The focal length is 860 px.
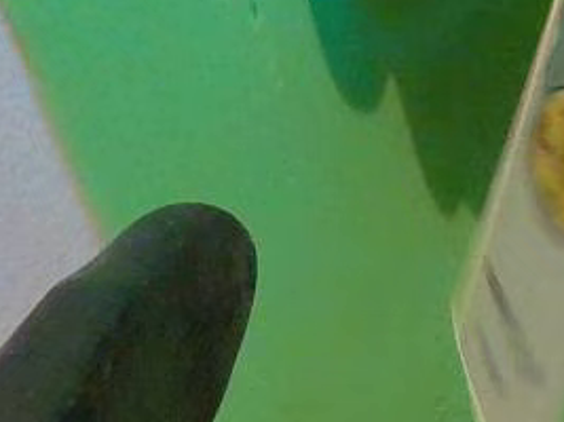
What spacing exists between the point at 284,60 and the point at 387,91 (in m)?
0.028

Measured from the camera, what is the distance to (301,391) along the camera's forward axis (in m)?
0.252

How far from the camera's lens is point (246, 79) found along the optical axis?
20.7 cm

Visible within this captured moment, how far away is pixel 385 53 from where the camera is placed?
211 millimetres

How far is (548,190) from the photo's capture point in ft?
0.479

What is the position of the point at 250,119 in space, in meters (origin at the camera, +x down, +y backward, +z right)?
(-0.022, -0.212, -0.007)

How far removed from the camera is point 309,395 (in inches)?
10.02

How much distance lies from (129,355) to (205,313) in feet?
0.059

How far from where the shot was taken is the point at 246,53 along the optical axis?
20.4 centimetres

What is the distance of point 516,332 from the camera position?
6.20 inches

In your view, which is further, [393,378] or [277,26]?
[393,378]

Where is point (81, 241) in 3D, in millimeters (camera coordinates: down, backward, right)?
(7, -222, -47)

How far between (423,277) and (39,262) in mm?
101

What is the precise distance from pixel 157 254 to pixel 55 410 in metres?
0.022

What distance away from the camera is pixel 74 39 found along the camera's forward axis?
0.641ft

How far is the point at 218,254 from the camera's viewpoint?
9.6 centimetres

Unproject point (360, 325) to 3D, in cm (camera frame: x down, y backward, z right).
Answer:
(3.3, -24.8, 2.3)

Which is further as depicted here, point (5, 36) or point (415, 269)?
point (415, 269)

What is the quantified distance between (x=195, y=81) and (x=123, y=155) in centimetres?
2.4

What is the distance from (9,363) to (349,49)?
0.495 feet

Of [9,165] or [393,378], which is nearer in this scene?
[9,165]
